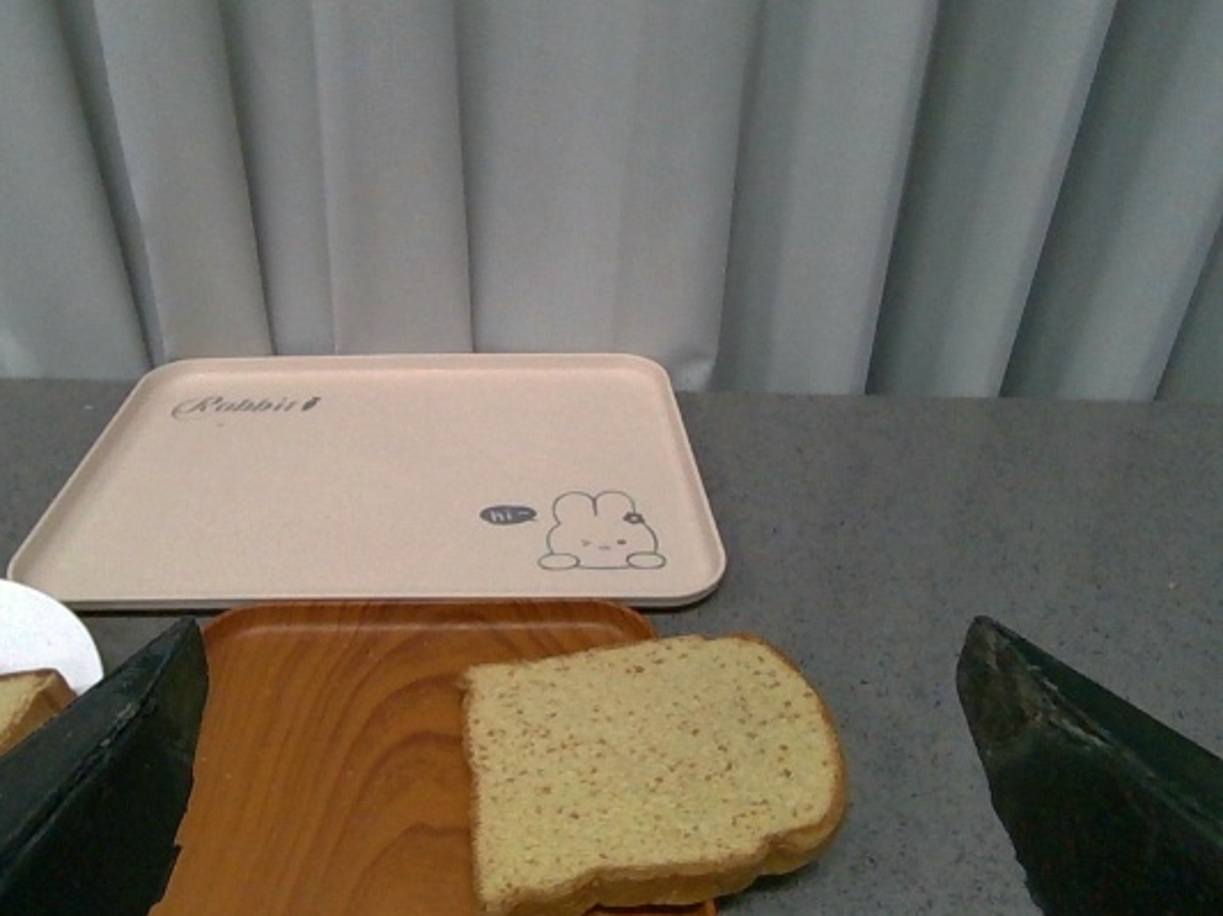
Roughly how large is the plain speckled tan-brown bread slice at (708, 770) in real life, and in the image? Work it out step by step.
True size: about 13.9 cm
Endpoints: (474, 805), (840, 751)
Apparent size = sqrt((840 - 474)^2 + (805 - 751)^2) = 370 px
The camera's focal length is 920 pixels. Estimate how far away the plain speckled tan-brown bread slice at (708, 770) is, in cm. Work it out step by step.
Depth = focal length * true size / apparent size = 920 * 13.9 / 370 = 34.6 cm
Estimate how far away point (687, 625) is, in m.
0.456
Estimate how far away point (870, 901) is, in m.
0.330
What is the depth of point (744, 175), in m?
0.607
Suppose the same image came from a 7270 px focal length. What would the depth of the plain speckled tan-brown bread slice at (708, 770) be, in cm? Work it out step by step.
Depth = focal length * true size / apparent size = 7270 * 13.9 / 370 = 273.1 cm
